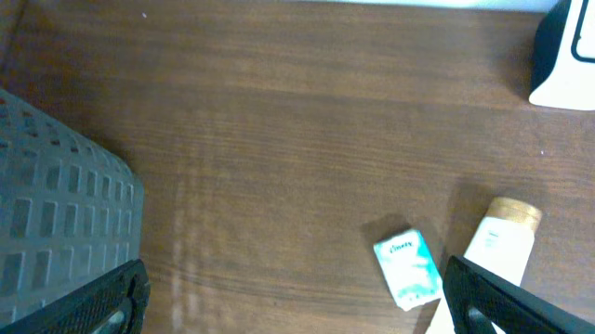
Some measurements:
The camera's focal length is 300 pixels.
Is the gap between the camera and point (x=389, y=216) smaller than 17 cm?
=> No.
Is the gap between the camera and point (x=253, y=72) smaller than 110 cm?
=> Yes.
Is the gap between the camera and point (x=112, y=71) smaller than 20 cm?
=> No.
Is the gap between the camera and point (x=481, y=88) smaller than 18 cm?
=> No.
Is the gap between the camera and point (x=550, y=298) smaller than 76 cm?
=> Yes.
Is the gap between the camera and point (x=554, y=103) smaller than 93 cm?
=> Yes.
